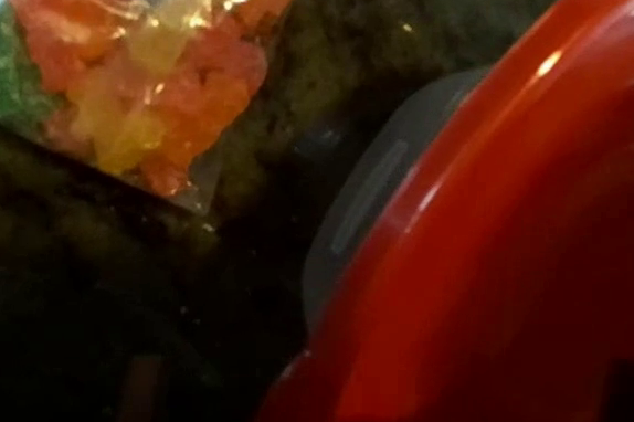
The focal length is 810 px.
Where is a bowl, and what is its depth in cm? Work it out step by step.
Position in the image: (359, 197)
Endpoints: (302, 295), (451, 74)
Apparent span = sqrt((451 - 302)^2 + (295 - 74)^2) = 267 px
Physical span ≈ 8.6 cm
Depth = focal length * physical span / apparent span = 810 * 8.6 / 267 = 26.1 cm
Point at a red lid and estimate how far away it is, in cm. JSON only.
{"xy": [574, 232], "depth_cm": 18.4}
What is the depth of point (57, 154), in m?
0.214
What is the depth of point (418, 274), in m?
0.162
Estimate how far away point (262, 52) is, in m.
0.217
